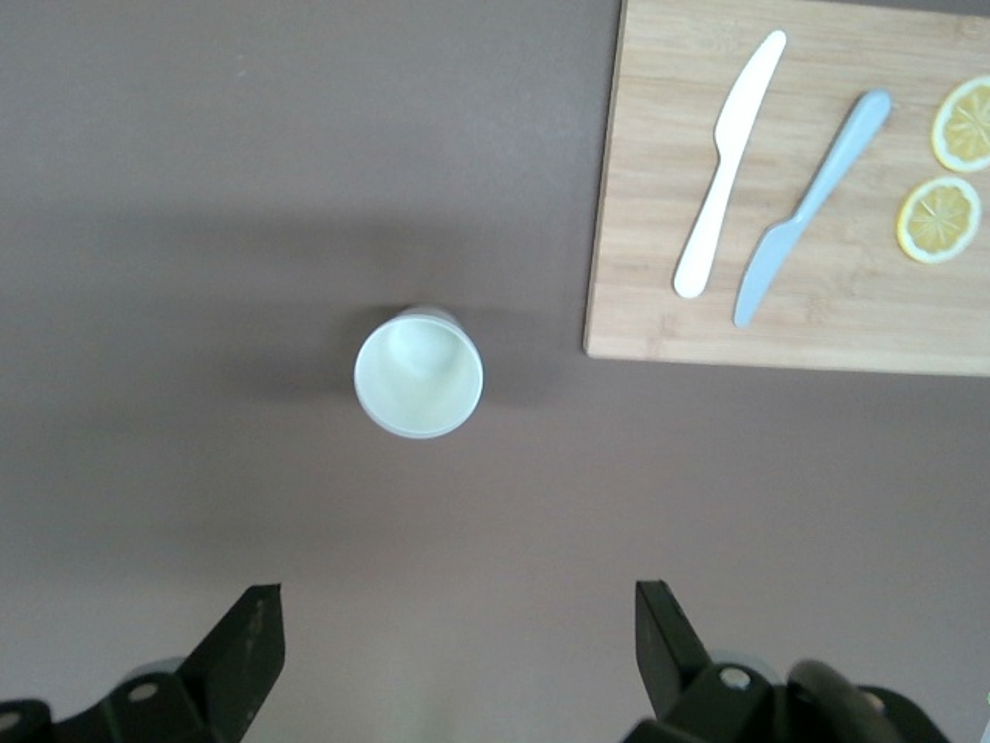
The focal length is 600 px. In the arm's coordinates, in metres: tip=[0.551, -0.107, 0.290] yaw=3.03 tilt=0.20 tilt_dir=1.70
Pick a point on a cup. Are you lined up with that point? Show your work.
Cup: at (418, 367)
Going straight down, the gripper lands at: (460, 344)
Offset right in the picture ≈ -0.031 m
Offset up in the picture ≈ -0.020 m
Picture right, in the arm's axes = (cos(yaw), sin(yaw)) = (cos(3.03), sin(3.03)) = (-0.994, 0.111)
Picture up, in the arm's axes = (-sin(yaw), cos(yaw)) = (-0.111, -0.994)
Move = offset right × picture right + offset up × picture up = -0.031 × (-0.994, 0.111) + (-0.020) × (-0.111, -0.994) = (0.033, 0.016) m
New position = tip + move = (0.551, -0.107) + (0.033, 0.016) = (0.584, -0.091) m
Length of the move = √(0.033² + 0.016²) = 0.037 m
Lined up (within 0.02 m)? 0.037 ≥ 0.02, so no
